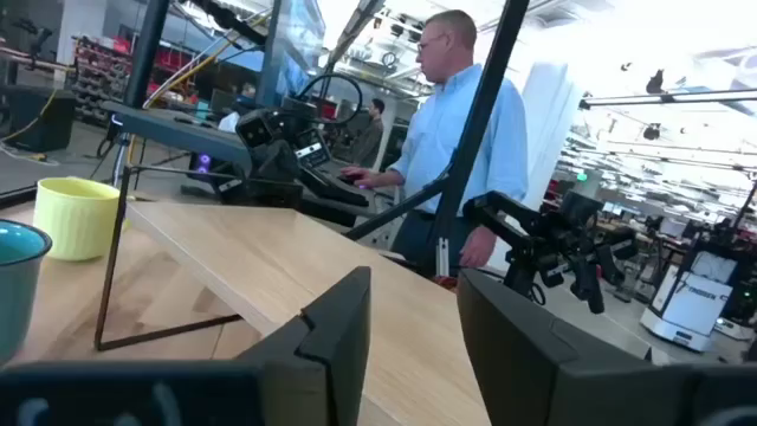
How far ahead along the tool axis is the teal mug from the TCP? In cm, please.
20.4 centimeters
The teal mug, relative to the gripper: left side or right side?
left
